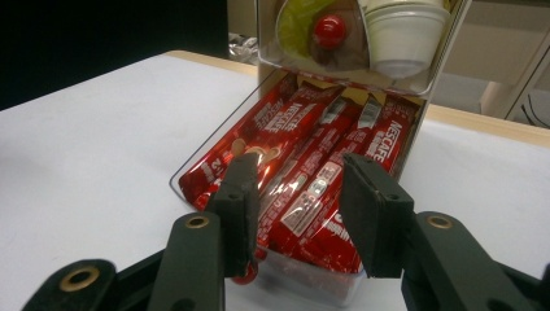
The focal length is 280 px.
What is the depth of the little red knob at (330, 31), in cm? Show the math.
True size ≈ 1.7 cm
Endpoints: (314, 31), (345, 31)
Apparent size = 345 − 314 = 31 px
Distance from the camera = focal length × true size / apparent size = 280 × 1.7 / 31 = 15.4 cm
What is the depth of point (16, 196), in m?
0.243
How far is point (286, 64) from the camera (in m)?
0.201
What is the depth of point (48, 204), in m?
0.236
